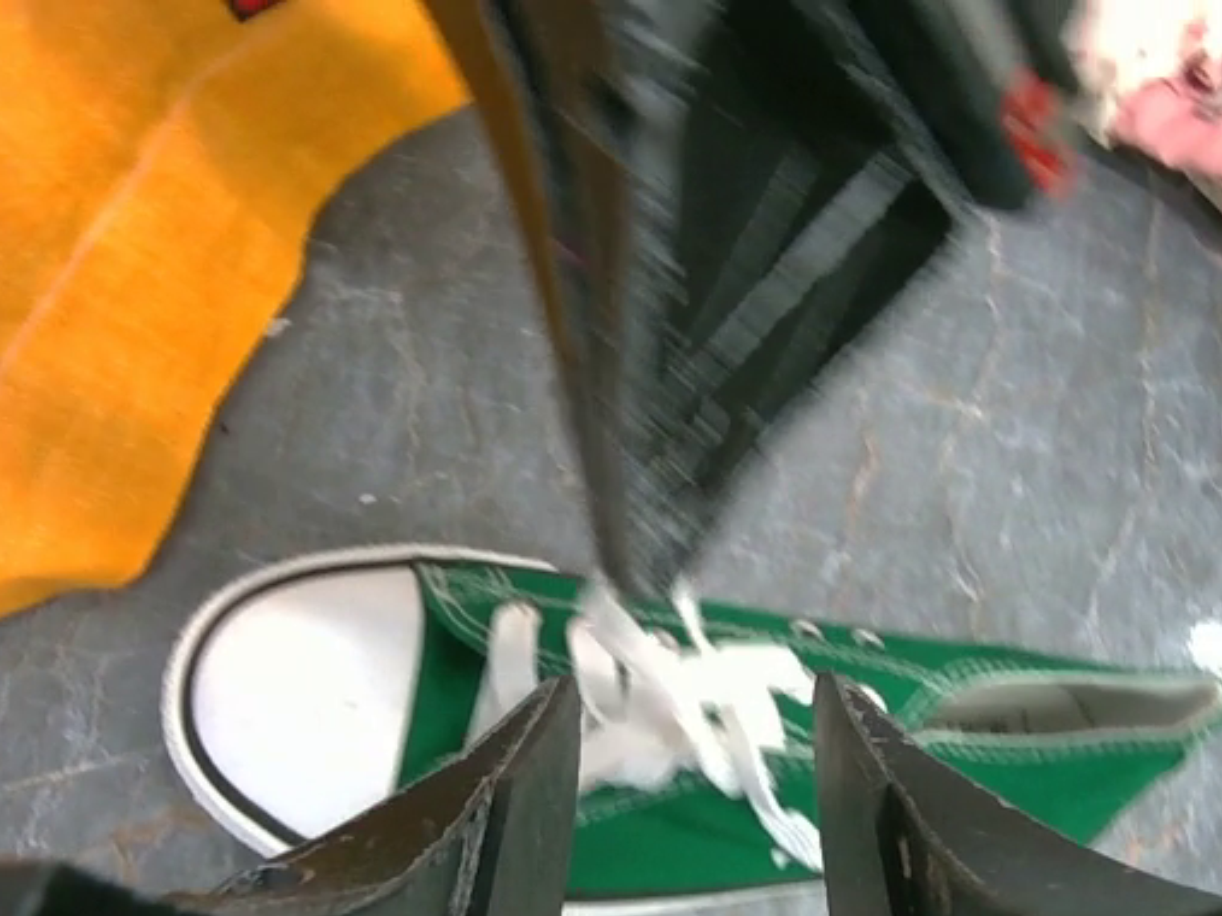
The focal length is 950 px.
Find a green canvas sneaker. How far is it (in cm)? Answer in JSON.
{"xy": [331, 680], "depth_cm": 21.9}
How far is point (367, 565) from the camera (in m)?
0.230
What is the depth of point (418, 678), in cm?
22.1
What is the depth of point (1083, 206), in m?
0.384
